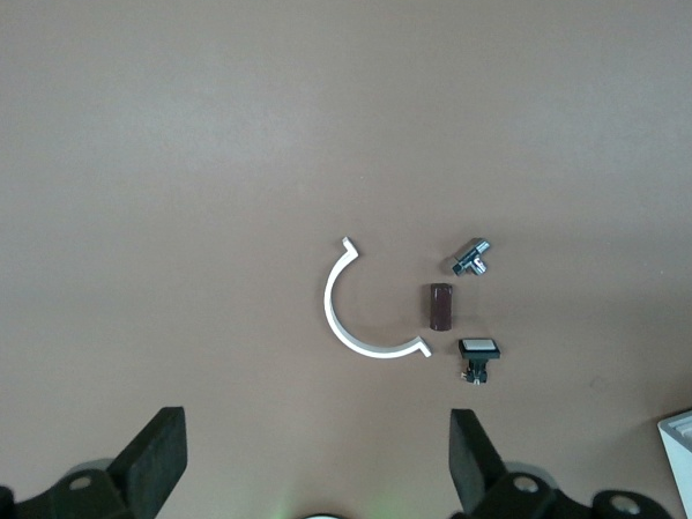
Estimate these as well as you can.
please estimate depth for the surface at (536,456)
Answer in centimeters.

About 66.6cm

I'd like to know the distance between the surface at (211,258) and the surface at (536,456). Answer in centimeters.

About 56.2cm

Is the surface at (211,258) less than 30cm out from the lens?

No

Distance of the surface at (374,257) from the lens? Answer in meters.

About 0.619m

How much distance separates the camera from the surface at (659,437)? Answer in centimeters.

About 65.3cm

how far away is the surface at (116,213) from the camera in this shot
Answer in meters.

About 0.622m

